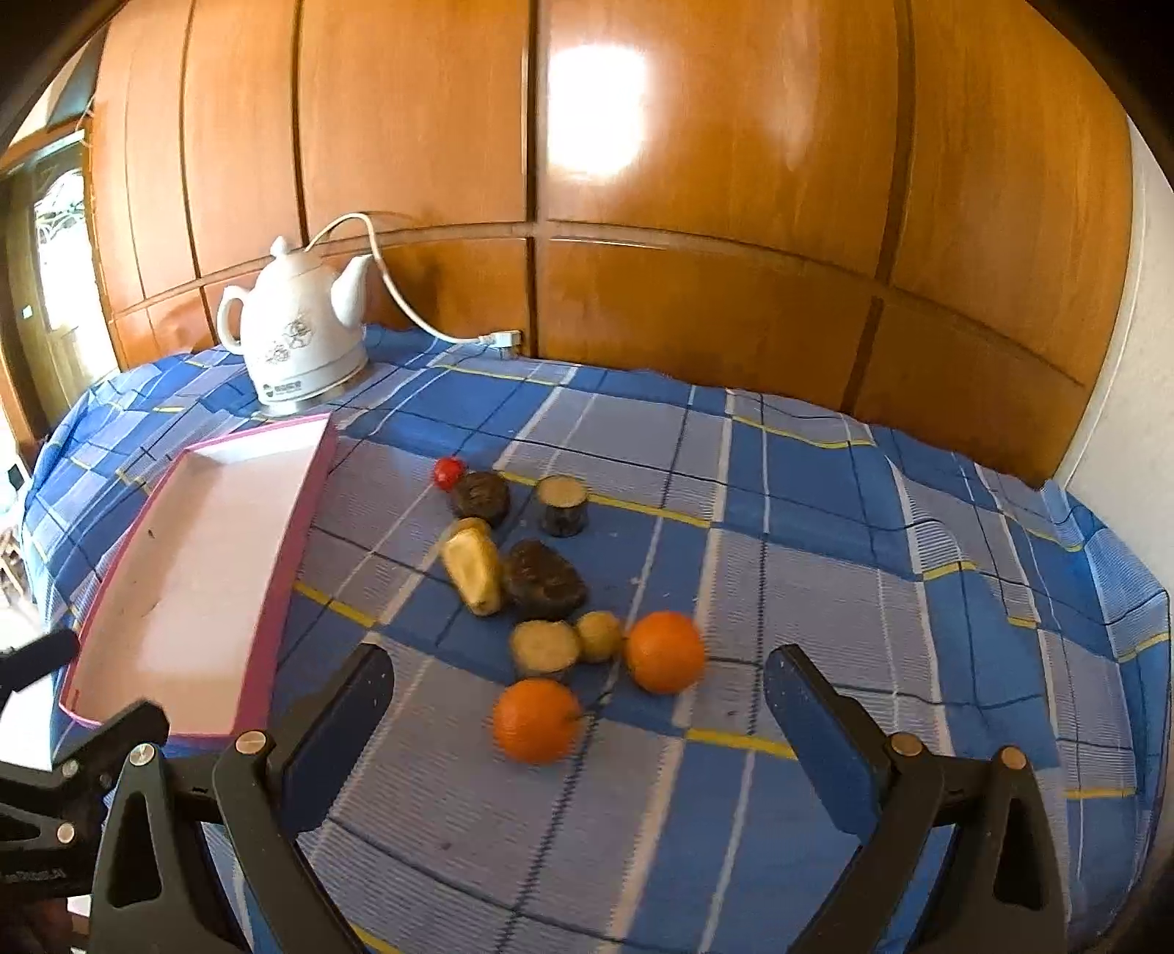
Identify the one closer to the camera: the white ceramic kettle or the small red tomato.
the small red tomato

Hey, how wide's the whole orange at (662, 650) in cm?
4 centimetres

